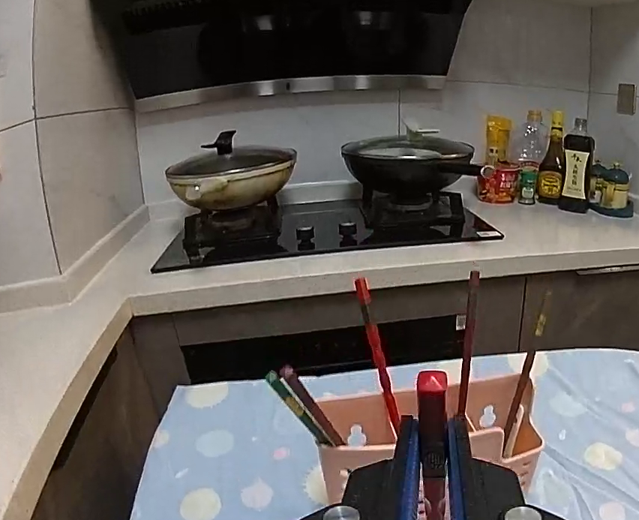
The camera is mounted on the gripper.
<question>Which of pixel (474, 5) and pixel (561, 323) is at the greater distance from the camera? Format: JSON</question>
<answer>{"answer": "pixel (474, 5)"}</answer>
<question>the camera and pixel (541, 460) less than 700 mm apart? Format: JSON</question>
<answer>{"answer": true}</answer>
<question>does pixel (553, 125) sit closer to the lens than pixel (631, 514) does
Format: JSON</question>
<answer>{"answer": false}</answer>
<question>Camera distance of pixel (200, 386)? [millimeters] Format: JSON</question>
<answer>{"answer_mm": 619}</answer>
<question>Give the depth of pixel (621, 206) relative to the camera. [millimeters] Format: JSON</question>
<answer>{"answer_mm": 1089}</answer>
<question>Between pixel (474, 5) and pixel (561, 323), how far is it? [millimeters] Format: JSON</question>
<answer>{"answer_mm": 984}</answer>
